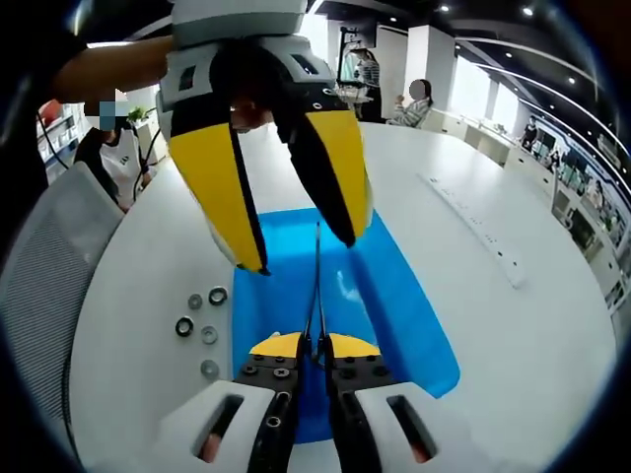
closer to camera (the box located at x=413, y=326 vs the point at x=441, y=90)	the box located at x=413, y=326
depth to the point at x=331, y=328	15.5cm
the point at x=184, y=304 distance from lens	16.1cm
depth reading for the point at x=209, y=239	22.4cm
